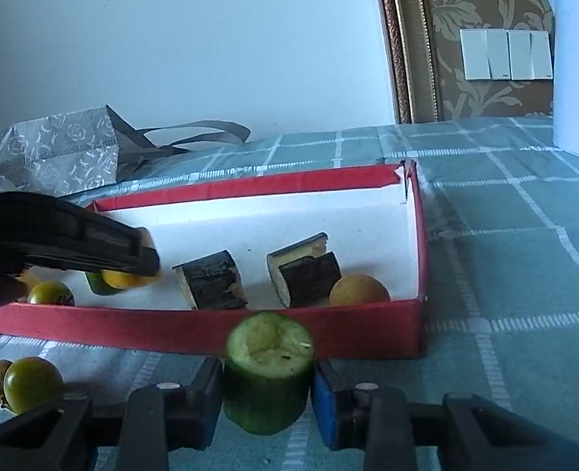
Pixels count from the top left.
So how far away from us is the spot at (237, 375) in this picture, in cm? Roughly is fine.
Approximately 12 cm
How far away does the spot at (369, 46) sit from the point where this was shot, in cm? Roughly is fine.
Approximately 72 cm
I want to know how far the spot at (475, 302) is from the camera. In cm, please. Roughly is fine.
Approximately 23 cm
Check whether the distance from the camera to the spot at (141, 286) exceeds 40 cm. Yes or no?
No
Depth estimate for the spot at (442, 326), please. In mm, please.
Approximately 214 mm
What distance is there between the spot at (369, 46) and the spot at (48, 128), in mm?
Approximately 557 mm
